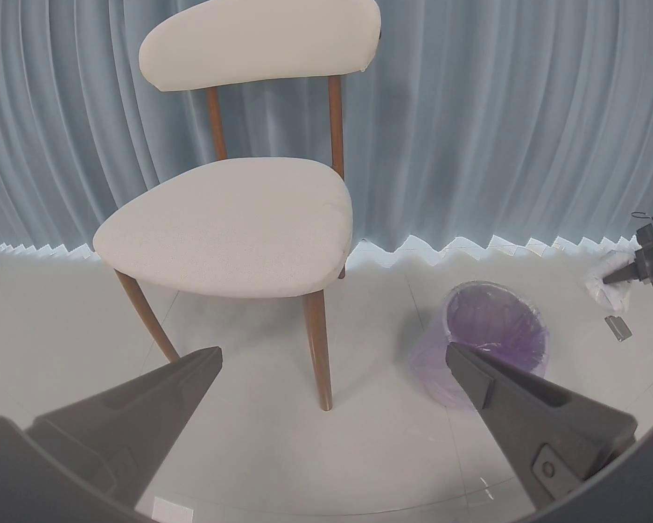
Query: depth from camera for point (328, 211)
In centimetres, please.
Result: About 31 cm from the camera.
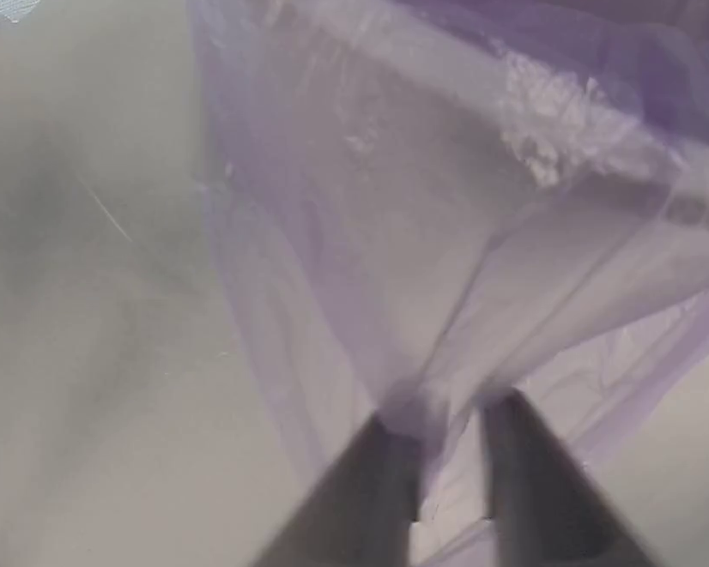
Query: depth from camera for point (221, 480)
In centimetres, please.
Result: About 25 cm from the camera.
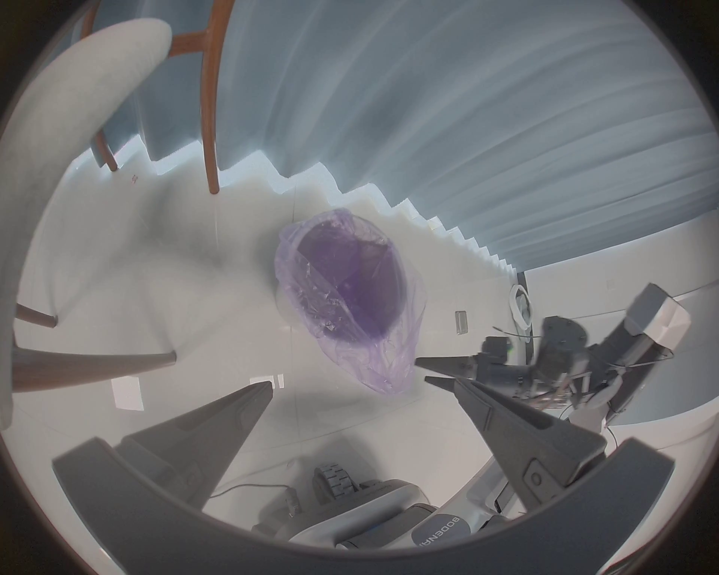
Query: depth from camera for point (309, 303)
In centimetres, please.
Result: About 27 cm from the camera.
